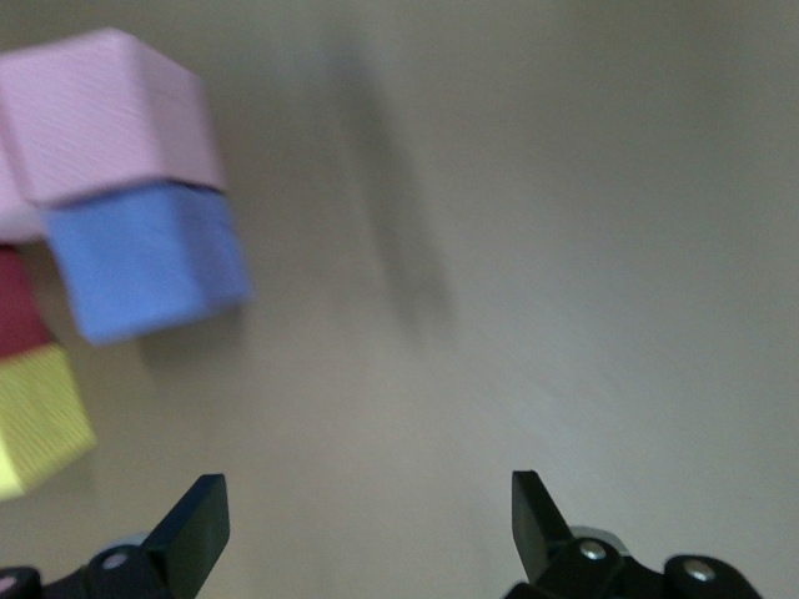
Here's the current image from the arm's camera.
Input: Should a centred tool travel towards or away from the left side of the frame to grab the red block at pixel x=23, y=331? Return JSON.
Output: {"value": "towards"}
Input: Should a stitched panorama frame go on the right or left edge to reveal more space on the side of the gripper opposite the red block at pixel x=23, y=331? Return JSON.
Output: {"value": "right"}
